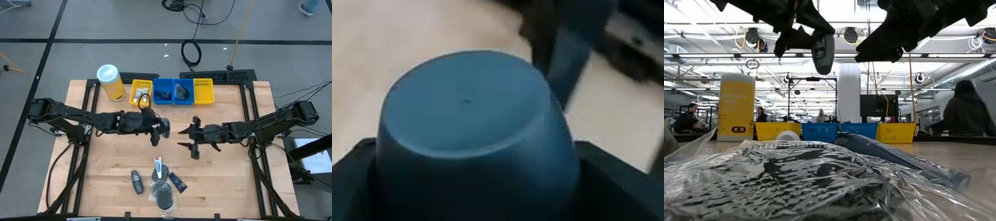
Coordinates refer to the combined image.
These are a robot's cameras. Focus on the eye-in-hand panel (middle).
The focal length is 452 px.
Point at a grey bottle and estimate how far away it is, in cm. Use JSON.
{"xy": [474, 178], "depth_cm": 7.7}
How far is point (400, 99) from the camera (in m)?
0.091
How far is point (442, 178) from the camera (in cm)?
7.8
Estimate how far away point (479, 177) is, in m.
0.077
